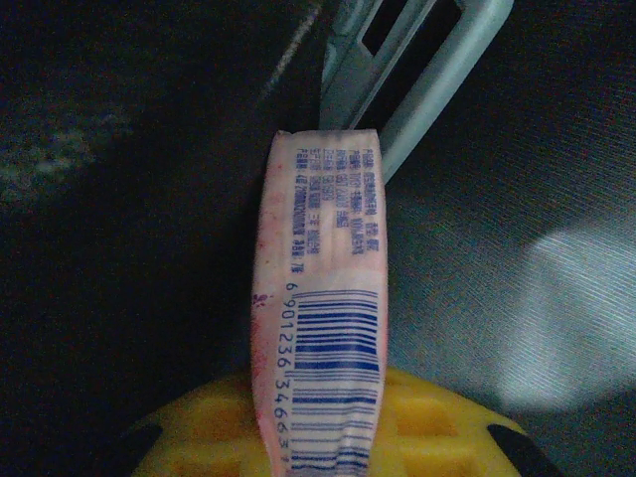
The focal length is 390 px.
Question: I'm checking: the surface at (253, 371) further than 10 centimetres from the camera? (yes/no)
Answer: no

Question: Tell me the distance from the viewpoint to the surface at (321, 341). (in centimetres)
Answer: 6.2 centimetres

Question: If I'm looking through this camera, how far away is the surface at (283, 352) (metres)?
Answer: 0.062 metres

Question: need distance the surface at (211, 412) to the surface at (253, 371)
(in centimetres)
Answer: 1.5 centimetres

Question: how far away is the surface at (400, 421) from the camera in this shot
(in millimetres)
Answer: 71 millimetres

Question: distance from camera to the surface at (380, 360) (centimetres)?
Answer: 6.2 centimetres

